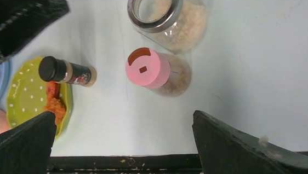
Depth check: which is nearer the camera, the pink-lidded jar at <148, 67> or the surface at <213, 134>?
The surface at <213, 134>.
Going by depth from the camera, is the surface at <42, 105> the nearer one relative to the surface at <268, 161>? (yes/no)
No.
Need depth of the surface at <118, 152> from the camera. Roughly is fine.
~16 in.
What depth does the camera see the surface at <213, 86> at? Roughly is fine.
~14 in.
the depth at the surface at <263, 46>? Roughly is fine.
~13 in.
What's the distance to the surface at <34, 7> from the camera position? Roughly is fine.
~7 in.
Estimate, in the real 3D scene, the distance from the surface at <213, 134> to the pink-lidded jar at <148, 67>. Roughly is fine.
~7 in.
